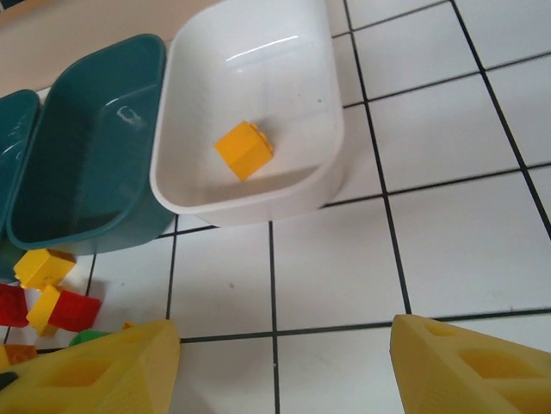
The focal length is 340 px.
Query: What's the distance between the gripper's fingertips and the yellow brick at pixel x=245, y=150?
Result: roughly 0.23m
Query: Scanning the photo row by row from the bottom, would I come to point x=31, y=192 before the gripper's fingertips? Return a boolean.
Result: false
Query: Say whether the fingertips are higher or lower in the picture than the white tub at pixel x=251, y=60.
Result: lower
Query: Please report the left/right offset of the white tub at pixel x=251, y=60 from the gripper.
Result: left by 0.03m
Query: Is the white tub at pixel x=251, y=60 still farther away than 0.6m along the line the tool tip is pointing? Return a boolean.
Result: false
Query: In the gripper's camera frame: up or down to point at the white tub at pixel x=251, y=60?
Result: up
